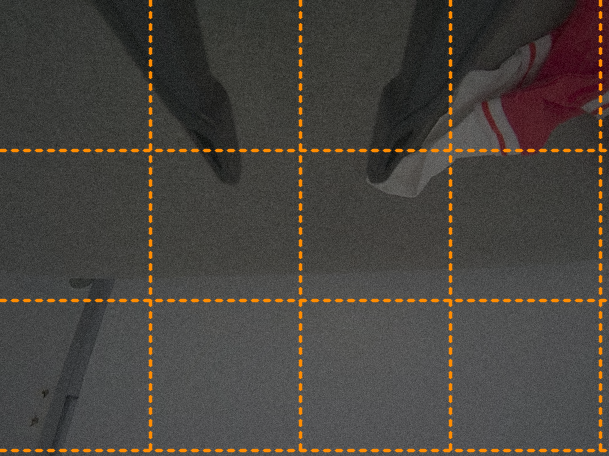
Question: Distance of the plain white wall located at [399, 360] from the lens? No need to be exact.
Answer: 21in

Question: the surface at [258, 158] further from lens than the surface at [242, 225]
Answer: no

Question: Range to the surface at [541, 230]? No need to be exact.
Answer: 15in

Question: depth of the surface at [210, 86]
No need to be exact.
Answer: 3in

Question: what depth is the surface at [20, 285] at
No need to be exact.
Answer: 24in

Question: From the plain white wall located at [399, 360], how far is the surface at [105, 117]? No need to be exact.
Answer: 21in

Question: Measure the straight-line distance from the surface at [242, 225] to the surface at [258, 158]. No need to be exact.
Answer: 4in

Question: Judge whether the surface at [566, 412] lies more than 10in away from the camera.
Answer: yes

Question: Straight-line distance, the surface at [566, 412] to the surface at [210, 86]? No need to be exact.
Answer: 27in

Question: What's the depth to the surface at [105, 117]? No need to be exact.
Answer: 8in

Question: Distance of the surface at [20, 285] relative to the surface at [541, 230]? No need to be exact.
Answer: 35in

